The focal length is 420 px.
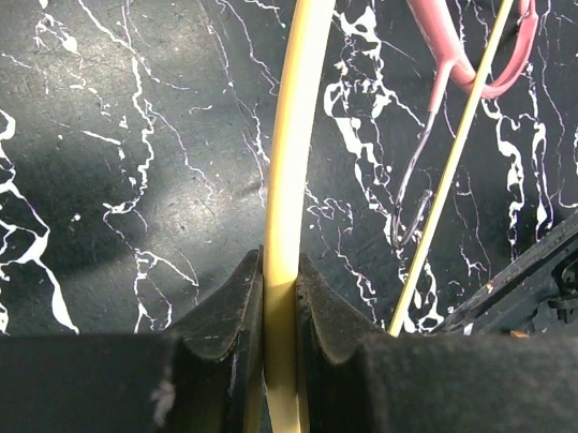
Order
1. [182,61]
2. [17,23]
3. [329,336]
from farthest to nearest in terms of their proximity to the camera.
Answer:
[182,61] → [17,23] → [329,336]

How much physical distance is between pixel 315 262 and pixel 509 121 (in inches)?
8.35

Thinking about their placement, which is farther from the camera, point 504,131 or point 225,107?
point 504,131

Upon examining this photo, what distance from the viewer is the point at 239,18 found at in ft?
0.74

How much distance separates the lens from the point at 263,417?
28.0 cm

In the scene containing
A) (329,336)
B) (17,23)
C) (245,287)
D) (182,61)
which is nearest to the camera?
(329,336)

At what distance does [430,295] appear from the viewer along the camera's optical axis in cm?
33.9

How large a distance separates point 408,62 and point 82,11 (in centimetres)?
20.3

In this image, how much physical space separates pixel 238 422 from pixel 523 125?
1.220 ft

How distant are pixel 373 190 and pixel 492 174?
12.7 centimetres

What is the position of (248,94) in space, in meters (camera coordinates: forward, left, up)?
(0.236, 0.023, 0.069)

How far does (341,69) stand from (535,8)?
0.671 feet

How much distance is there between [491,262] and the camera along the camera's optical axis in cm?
37.0

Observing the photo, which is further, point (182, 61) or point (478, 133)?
point (478, 133)

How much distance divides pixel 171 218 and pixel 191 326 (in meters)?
0.15

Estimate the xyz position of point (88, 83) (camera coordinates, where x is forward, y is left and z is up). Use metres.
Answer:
(0.197, 0.096, 0.064)

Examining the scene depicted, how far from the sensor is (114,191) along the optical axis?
0.694 ft

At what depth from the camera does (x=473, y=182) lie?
341 mm

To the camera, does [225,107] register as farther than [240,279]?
Yes

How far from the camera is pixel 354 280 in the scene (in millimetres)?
298

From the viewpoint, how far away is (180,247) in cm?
23.3

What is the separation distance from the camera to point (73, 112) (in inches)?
7.72

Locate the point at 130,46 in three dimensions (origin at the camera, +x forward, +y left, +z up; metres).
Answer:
(0.203, 0.078, 0.084)
